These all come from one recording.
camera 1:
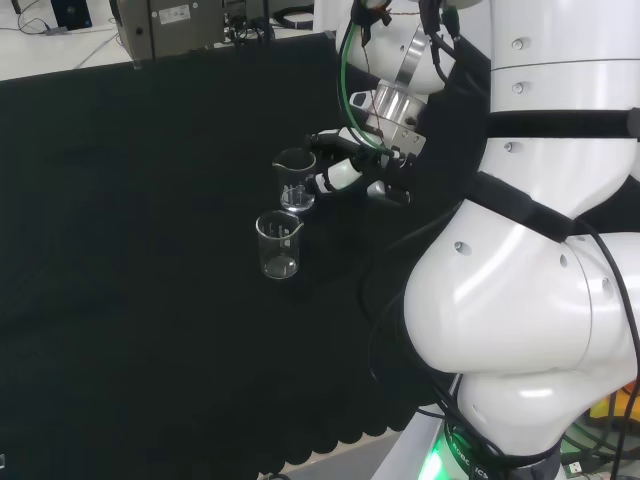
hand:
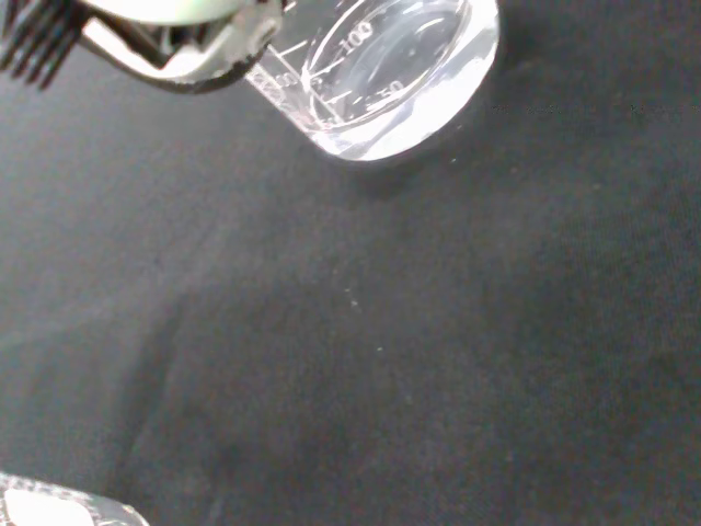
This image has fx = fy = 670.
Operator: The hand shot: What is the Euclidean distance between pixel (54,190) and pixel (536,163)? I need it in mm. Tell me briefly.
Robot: Roughly 242 mm in a straight line.
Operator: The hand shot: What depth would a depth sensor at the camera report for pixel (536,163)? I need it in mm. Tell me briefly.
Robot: About 156 mm.
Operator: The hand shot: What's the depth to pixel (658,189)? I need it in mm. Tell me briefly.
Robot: Depth: 135 mm.
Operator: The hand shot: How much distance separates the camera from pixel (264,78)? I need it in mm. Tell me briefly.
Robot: Estimated at 176 mm.
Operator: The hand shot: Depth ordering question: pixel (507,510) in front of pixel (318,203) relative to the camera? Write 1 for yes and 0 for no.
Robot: 1
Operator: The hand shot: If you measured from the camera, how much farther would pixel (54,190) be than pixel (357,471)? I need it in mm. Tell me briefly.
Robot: 170 mm farther.
